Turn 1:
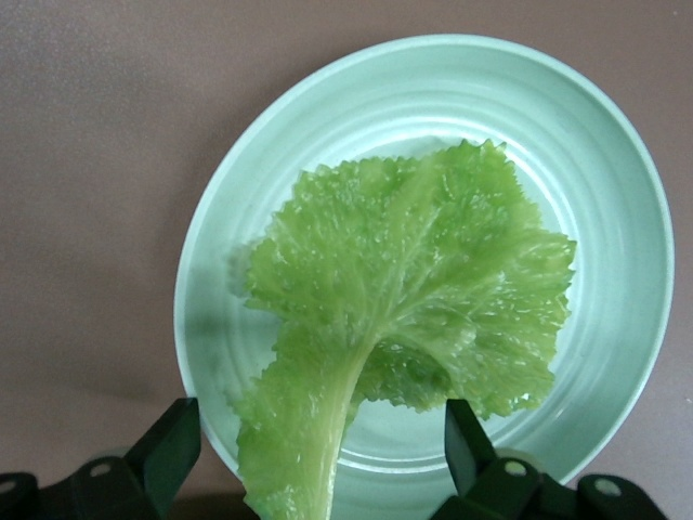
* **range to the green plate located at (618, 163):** 0.16 metres
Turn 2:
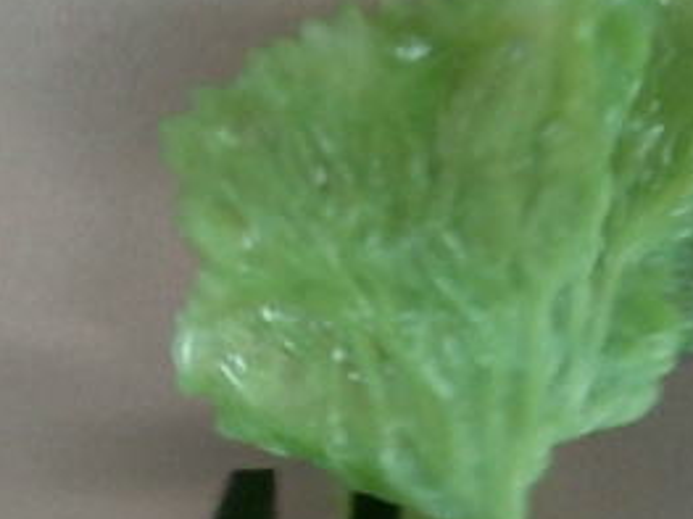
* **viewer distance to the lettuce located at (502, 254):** 0.13 metres
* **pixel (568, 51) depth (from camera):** 0.13 metres
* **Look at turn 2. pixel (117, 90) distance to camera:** 0.17 metres
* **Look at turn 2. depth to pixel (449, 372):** 0.14 metres
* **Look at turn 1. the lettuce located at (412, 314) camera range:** 0.15 metres
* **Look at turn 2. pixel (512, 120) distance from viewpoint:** 0.13 metres
